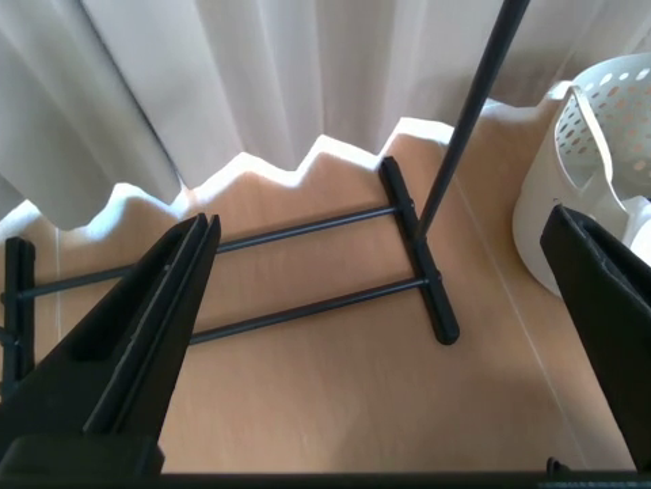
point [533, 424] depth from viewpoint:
0.761 m
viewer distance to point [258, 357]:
0.822 m
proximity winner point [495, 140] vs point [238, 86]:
point [238, 86]
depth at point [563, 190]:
0.646 m
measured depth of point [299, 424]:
0.771 m
